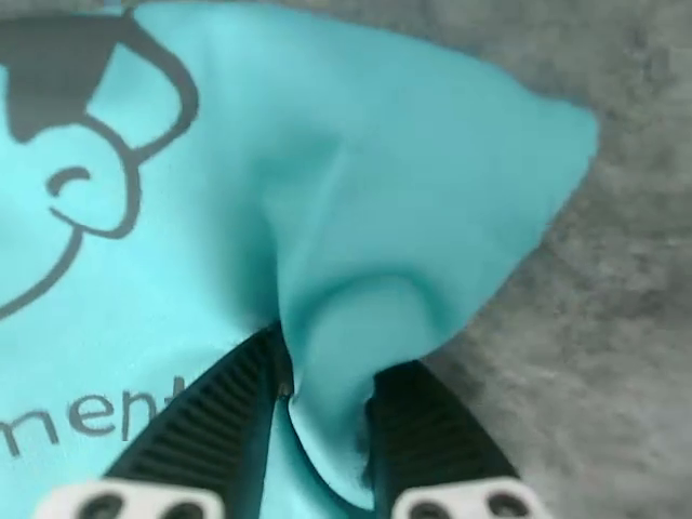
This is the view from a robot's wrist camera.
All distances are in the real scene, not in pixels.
Q1. Estimate the distance that separates pixel (638, 27) and pixel (504, 334).
A1. approximately 71 mm

Q2. quick q: pixel (151, 271) under 50 mm from the cam? Reply YES or NO.
A2. NO

Q3. Is the distance from the camera to pixel (160, 278) smaller than the distance from the camera to pixel (638, 27)? Reply YES or NO.
A3. NO

Q4. Out of pixel (504, 334) and pixel (378, 428), which is closer in?
A4. pixel (378, 428)

Q5. distance from camera to pixel (590, 254)?
A5. approximately 113 mm

